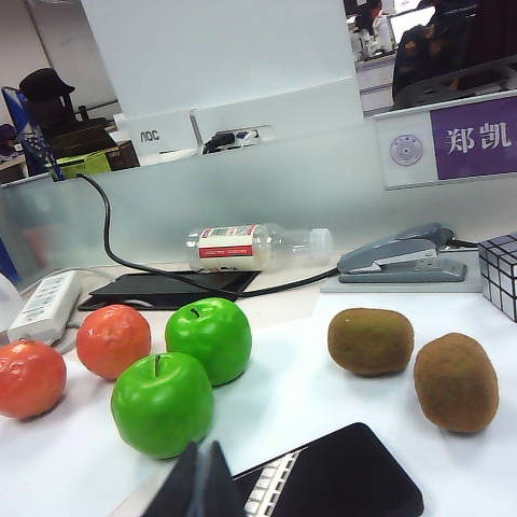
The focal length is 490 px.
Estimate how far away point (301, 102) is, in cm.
72.9
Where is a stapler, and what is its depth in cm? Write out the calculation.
Pixel: (406, 257)
Opposite edges: (400, 232), (402, 282)
Size in the image = sqrt((402 - 400)**2 + (282 - 232)**2) = 50 px
Actual size ~ 5.4 cm
Depth = focal length * actual size / size in the image = 490 * 5.4 / 50 = 52.9 cm
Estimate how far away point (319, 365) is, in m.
0.446
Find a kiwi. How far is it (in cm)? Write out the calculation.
Pixel: (456, 385)
Opposite edges: (418, 397), (494, 372)
Size in the image = sqrt((494 - 418)**2 + (397 - 372)**2) = 80 px
Actual size ~ 5.1 cm
Depth = focal length * actual size / size in the image = 490 * 5.1 / 80 = 31.2 cm
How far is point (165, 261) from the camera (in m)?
0.808
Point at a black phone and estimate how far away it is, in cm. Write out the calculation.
Pixel: (344, 473)
Opposite edges: (248, 470), (403, 470)
Size in the image = 403 - 248 = 155 px
Actual size ~ 10.4 cm
Depth = focal length * actual size / size in the image = 490 * 10.4 / 155 = 32.9 cm
